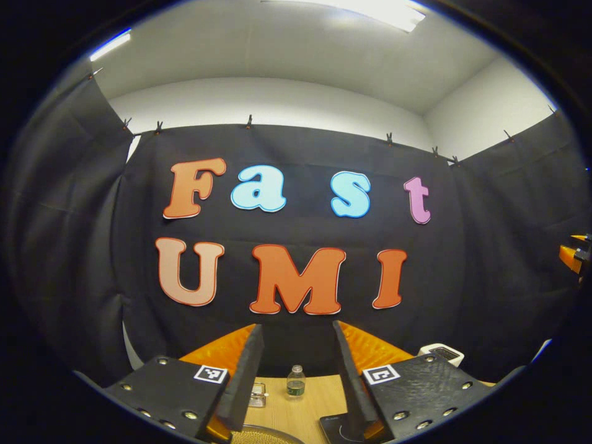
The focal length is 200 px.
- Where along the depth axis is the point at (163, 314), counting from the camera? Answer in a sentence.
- The picture puts the point at (163, 314) at a depth of 61.8 cm.
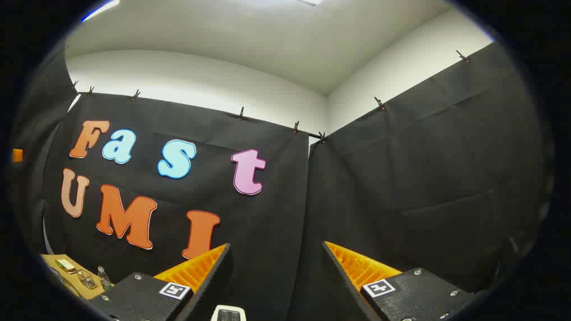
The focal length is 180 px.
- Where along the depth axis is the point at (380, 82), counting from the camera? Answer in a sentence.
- The picture puts the point at (380, 82) at a depth of 150.3 cm.
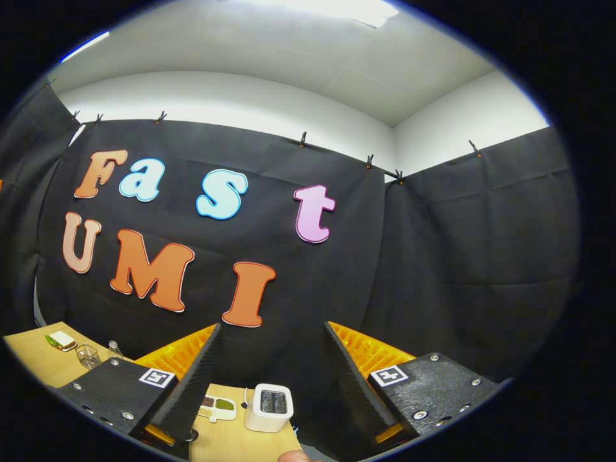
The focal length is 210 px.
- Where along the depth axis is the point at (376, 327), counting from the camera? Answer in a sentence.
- The picture puts the point at (376, 327) at a depth of 77.6 cm.
